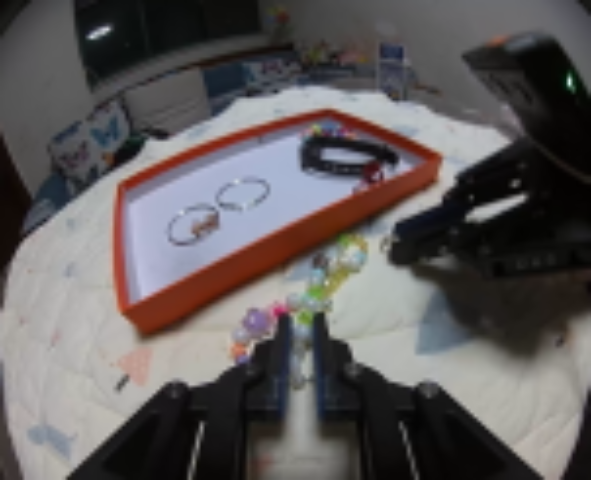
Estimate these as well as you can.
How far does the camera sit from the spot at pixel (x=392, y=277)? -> 6.0 inches
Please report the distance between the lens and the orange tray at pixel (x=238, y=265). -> 5.6 inches
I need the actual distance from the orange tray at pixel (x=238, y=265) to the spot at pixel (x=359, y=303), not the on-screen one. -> 2.9 inches
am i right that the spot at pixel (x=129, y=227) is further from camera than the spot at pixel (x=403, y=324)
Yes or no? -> Yes
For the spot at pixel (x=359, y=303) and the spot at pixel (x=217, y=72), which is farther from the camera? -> The spot at pixel (x=217, y=72)
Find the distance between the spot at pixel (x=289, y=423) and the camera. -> 3.8 inches
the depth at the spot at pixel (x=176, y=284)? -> 4.9 inches
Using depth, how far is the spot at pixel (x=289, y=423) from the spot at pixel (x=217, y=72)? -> 86.4 inches
